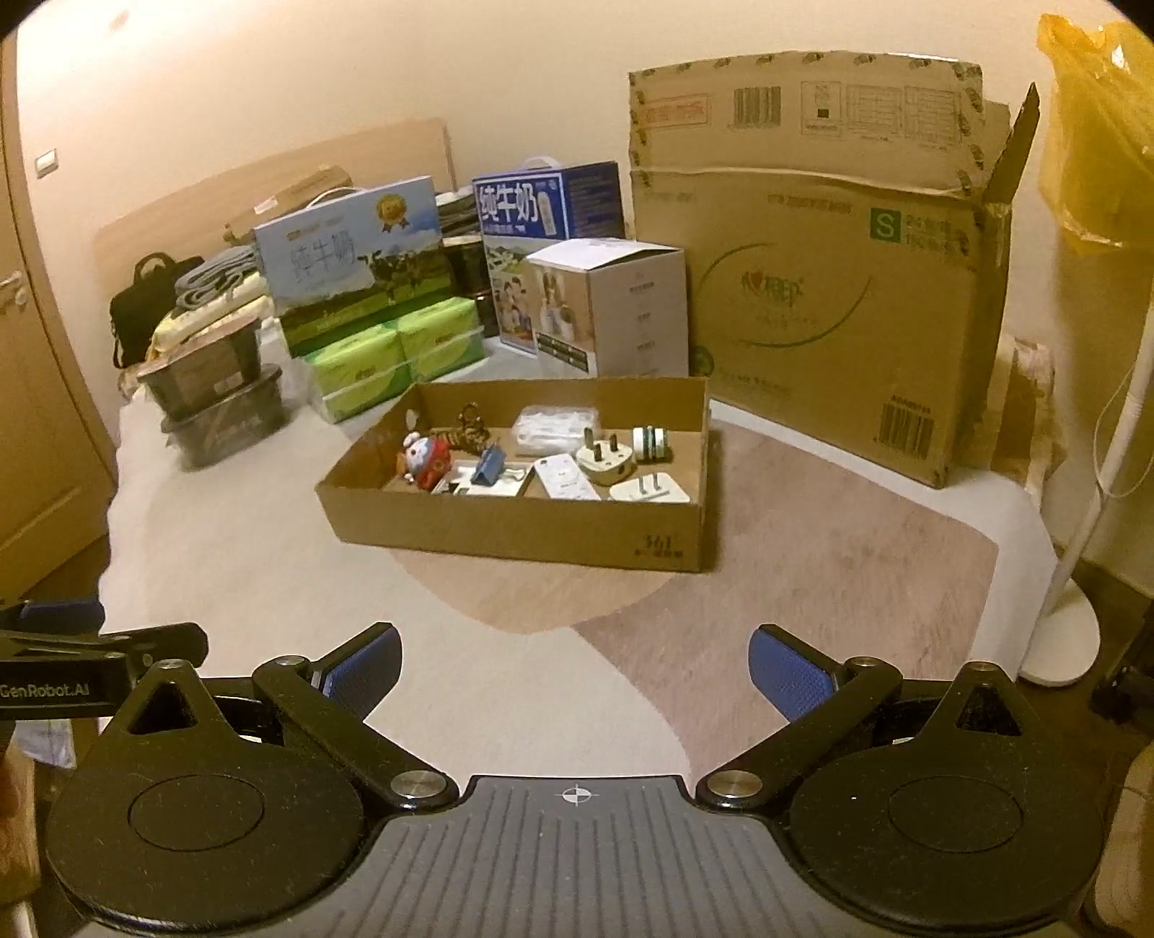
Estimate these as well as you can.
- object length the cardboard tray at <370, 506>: 35.8 centimeters.
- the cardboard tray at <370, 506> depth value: 44.0 centimeters.
